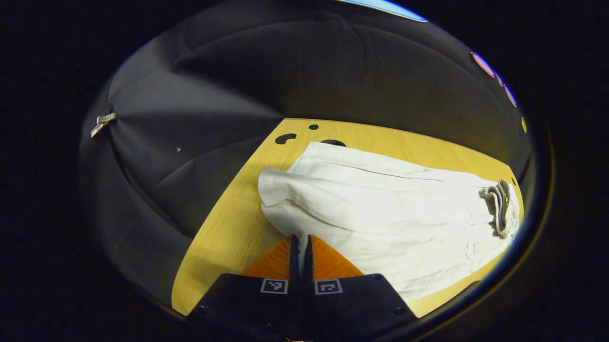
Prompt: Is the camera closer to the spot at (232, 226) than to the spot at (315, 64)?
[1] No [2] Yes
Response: 2

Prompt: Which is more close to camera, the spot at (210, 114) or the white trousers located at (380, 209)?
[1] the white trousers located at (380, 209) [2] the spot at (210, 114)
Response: 1

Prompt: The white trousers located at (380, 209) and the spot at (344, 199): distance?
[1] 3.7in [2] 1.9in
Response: 2

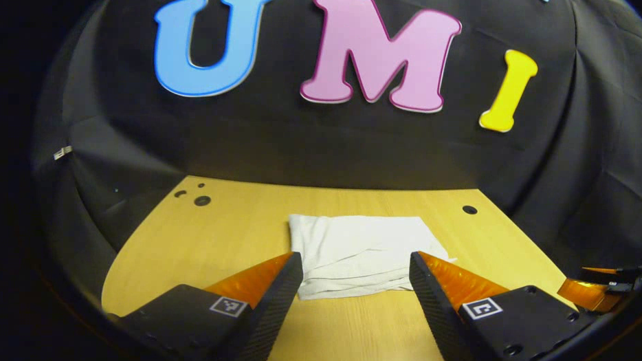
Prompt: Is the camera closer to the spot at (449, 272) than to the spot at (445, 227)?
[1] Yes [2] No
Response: 1

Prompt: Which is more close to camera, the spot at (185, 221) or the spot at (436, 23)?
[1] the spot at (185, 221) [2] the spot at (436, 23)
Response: 2

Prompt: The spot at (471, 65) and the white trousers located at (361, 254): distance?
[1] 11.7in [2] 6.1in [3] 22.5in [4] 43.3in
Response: 3

